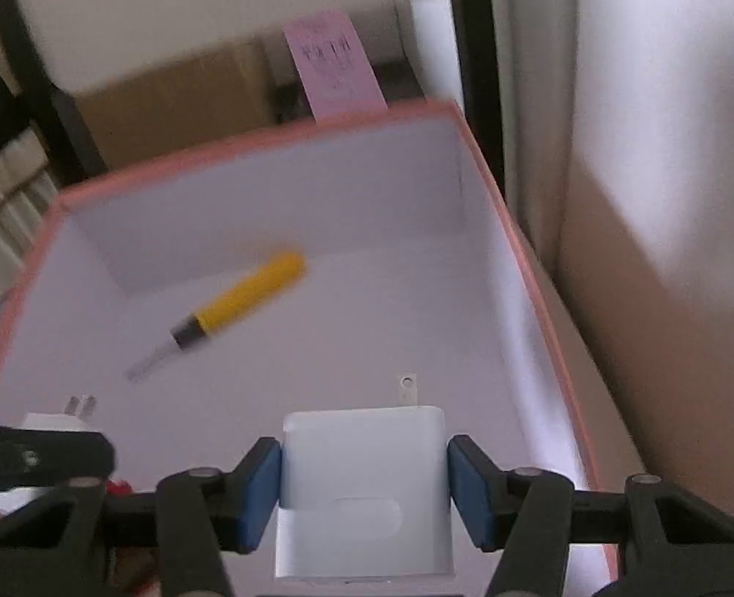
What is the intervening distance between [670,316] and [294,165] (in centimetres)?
25.8

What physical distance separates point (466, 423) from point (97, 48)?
0.351m

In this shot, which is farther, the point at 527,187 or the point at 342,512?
the point at 527,187

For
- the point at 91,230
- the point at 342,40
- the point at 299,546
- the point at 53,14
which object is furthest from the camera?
the point at 342,40

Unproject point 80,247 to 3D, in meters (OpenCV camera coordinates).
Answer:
(-0.219, -0.041, 0.374)

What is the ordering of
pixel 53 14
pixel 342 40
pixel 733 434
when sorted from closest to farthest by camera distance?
pixel 733 434, pixel 53 14, pixel 342 40

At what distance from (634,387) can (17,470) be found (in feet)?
1.077

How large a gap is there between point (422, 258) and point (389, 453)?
0.276 metres

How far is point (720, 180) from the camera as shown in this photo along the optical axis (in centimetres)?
18.3

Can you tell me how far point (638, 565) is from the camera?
0.059 m

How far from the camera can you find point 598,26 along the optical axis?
237 mm

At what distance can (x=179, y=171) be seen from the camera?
1.177 ft

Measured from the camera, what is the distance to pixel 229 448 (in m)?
0.329

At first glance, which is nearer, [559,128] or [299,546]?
[299,546]

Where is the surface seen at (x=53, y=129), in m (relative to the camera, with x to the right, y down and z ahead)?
(-0.231, -0.128, 0.341)

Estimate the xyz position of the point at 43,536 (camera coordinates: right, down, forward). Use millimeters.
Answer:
(-52, 38, 70)

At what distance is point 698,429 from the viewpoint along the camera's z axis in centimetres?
23.9

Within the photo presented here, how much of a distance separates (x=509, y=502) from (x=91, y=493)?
0.246 feet

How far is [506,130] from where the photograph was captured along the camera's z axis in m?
0.401

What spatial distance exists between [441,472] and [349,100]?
1.088 meters

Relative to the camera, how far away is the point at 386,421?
0.145 m

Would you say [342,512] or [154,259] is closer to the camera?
[342,512]

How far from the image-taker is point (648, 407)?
296mm
